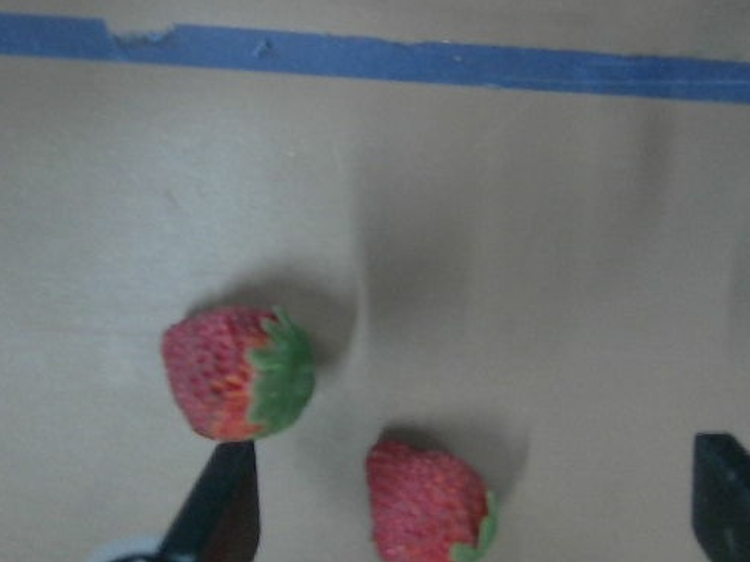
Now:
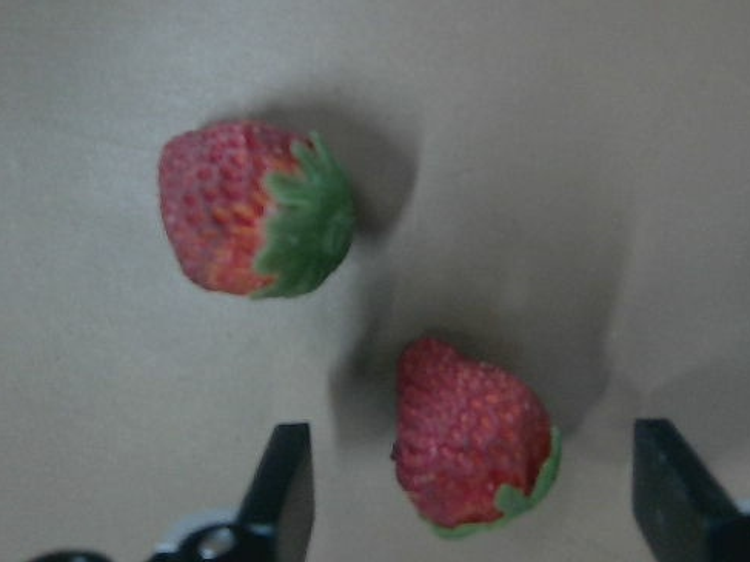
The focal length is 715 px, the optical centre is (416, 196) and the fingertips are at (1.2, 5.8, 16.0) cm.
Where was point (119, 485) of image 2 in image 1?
out of view
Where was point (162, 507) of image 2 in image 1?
out of view
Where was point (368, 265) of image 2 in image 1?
[330, 390]
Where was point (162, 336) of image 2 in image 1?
[176, 477]
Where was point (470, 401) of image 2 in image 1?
[423, 485]
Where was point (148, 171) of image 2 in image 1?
[150, 352]
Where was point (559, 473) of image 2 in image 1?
[499, 526]
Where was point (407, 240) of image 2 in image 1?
[357, 367]
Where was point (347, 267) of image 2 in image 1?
[314, 397]
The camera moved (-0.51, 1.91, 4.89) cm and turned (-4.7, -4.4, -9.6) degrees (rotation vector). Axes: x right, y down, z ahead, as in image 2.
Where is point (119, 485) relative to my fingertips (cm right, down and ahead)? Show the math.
In image 1: out of view, so can't triangulate
Depth ~ 16.8 cm
Right of the camera = (x - centre x) * depth / focal length = (119 - 416) * 16.8 / 715 = -7.0 cm
Down from the camera = (y - centre y) * depth / focal length = (485 - 196) * 16.8 / 715 = 6.8 cm
From the fingertips = (right, down, depth) - fingertips = (-7.0, 6.8, 16.8) - (1.2, 5.8, 16.0) = (-8.2, 1.0, 0.8) cm
Between the fingers? no
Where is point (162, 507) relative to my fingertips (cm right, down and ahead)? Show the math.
In image 1: out of view, so can't triangulate
Depth ~ 16.8 cm
Right of the camera = (x - centre x) * depth / focal length = (162 - 416) * 16.8 / 715 = -6.0 cm
Down from the camera = (y - centre y) * depth / focal length = (507 - 196) * 16.8 / 715 = 7.3 cm
From the fingertips = (right, down, depth) - fingertips = (-6.0, 7.3, 16.8) - (1.2, 5.8, 16.0) = (-7.2, 1.5, 0.8) cm
Between the fingers? no
